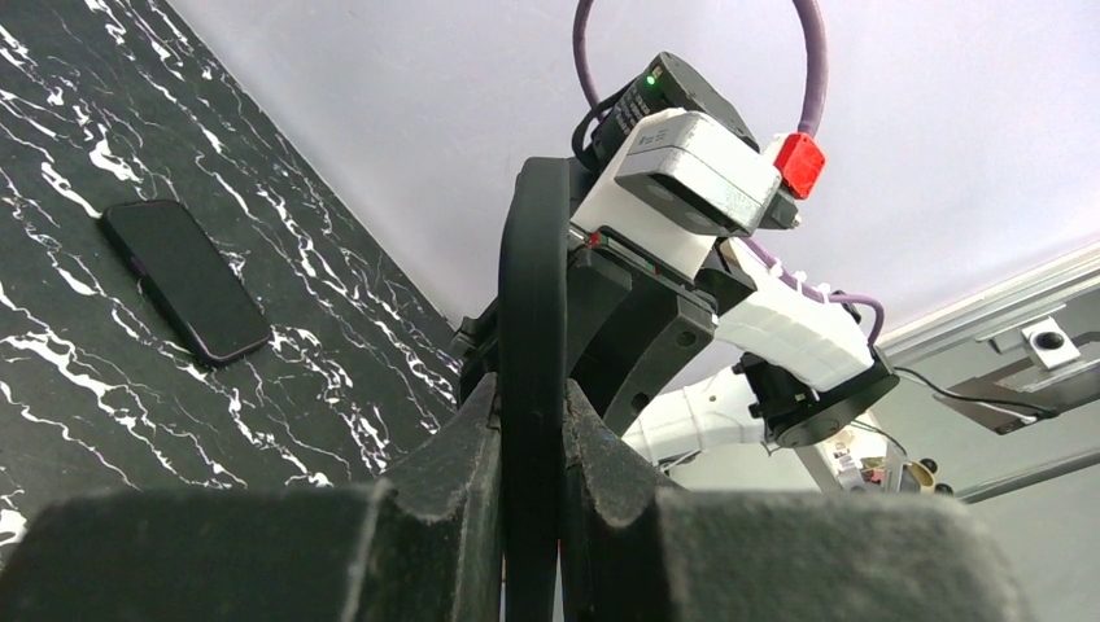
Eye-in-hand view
<question>Where in the image can you see the dark phone?</question>
<answer>(186, 279)</answer>
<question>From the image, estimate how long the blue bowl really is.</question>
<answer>I can't find the blue bowl in this picture.</answer>
